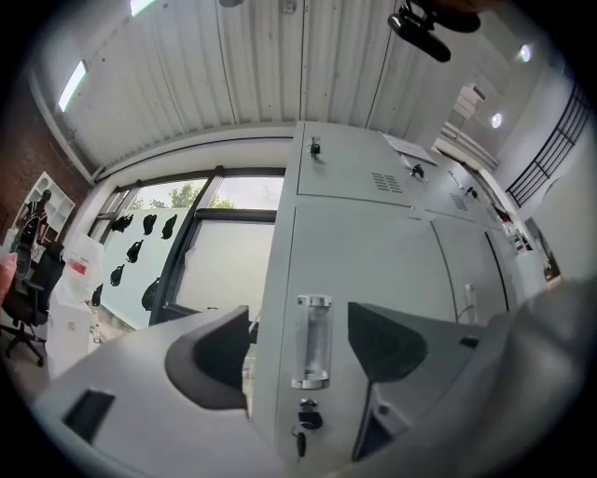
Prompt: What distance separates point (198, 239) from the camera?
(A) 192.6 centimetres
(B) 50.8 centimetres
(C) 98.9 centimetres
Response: C

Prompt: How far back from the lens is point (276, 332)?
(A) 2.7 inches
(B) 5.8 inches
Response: B

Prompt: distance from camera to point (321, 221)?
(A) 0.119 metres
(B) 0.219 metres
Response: B

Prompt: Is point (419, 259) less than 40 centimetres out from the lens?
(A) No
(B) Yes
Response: B

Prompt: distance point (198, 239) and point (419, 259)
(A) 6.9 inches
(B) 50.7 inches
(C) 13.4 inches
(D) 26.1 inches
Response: B

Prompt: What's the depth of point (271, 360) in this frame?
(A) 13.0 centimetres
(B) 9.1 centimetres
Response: A

